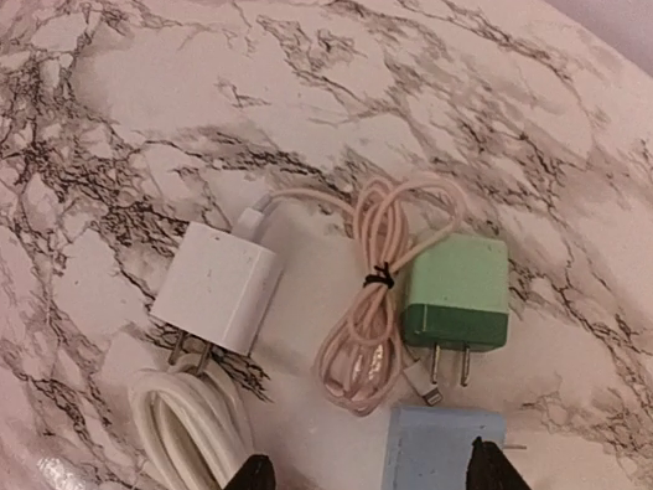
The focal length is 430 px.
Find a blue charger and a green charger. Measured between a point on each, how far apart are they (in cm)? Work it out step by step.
Blue charger: at (430, 439), depth: about 14.6 cm
Green charger: at (457, 282), depth: about 16.4 cm
Gap across the image: about 5.8 cm
Depth gap = 16.4 - 14.6 = 1.8 cm
Straight-line distance = sqrt(gap across the image^2 + depth gap^2) = sqrt(5.8^2 + 1.8^2) = 6.1 cm
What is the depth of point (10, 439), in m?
0.154
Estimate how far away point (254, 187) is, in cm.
20.0
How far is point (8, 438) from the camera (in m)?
0.154
